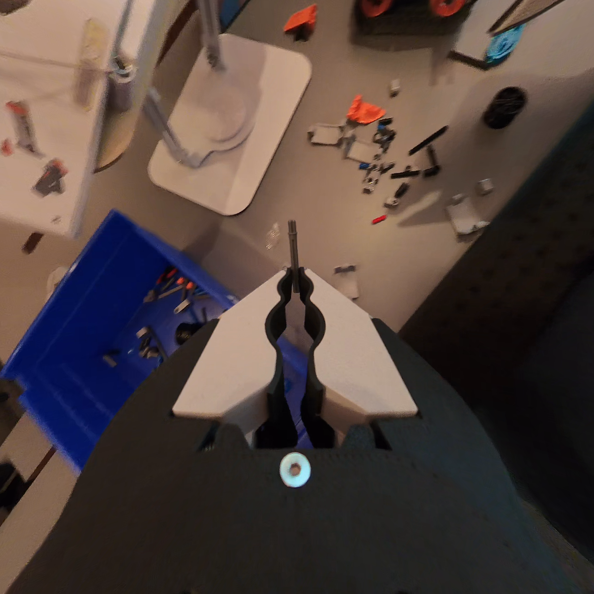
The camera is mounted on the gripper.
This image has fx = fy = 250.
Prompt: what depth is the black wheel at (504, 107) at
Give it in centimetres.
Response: 25.8

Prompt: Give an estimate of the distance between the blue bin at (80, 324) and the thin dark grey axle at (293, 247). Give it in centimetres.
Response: 29.7

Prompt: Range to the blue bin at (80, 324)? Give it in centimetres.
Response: 29.1

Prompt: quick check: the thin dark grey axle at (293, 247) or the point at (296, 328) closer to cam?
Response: thin dark grey axle at (293, 247)

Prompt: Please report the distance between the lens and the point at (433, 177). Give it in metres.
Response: 0.283

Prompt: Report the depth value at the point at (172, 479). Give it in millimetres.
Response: 48

